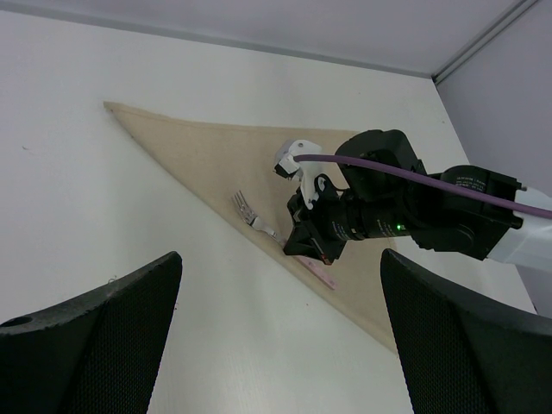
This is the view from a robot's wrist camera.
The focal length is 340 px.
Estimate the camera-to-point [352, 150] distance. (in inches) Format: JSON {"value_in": 13.4}
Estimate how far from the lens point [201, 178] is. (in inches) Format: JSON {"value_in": 20.3}
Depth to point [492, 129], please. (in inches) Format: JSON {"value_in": 34.2}
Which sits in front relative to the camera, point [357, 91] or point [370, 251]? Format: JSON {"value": "point [370, 251]"}
